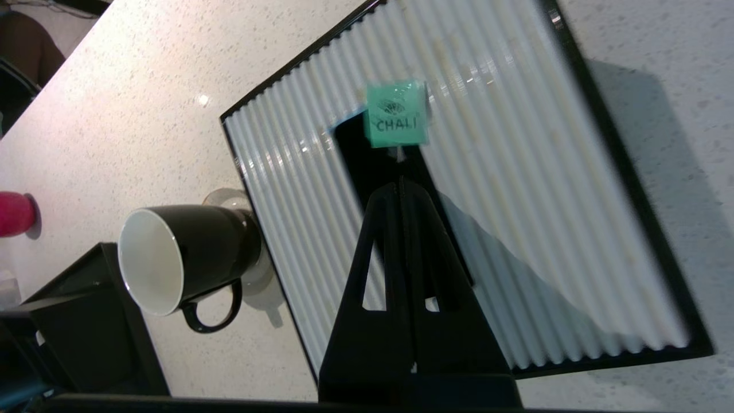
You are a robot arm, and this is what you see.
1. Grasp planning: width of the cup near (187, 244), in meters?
The cup near (187, 244) measures 0.108 meters across.
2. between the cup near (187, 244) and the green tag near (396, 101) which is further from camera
Comparing the green tag near (396, 101) and the cup near (187, 244), the more distant object is the cup.
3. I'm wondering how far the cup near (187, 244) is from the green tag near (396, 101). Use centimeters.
Between the green tag near (396, 101) and the cup near (187, 244), the distance is 23.5 centimeters.
